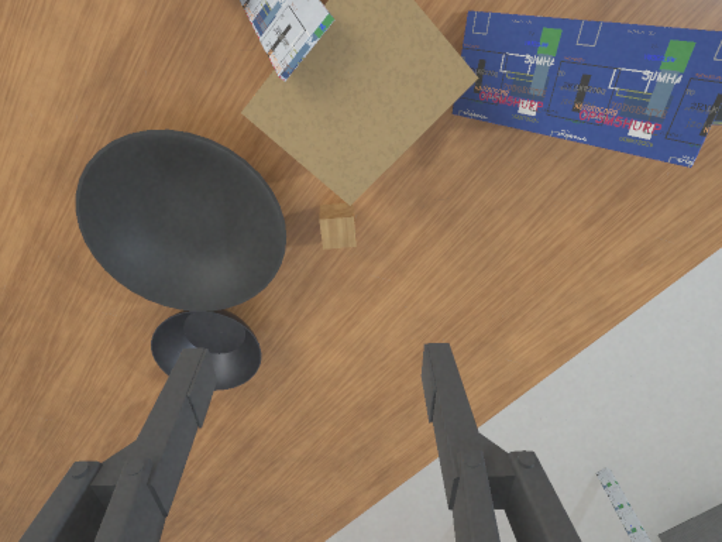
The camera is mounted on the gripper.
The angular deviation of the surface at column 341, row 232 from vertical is 90 deg.
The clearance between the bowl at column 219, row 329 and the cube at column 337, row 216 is 12 cm.
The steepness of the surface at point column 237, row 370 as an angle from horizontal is 58 deg.
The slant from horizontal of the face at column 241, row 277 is 51 deg.
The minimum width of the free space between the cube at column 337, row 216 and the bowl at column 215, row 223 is 3 cm.
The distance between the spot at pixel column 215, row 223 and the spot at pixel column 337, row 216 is 13 cm.
